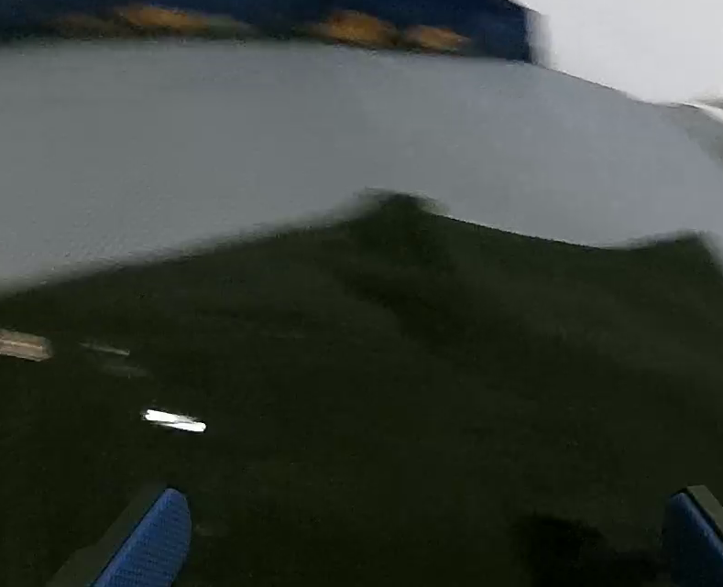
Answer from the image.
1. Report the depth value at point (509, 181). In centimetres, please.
It's about 39.2 centimetres away.
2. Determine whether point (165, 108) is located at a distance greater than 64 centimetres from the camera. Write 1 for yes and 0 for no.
0
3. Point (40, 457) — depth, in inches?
6.1 inches.
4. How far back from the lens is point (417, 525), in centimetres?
Around 17.5 centimetres.
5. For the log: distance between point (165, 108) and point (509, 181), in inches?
It's about 9.7 inches.
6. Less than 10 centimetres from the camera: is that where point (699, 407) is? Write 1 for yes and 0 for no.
0
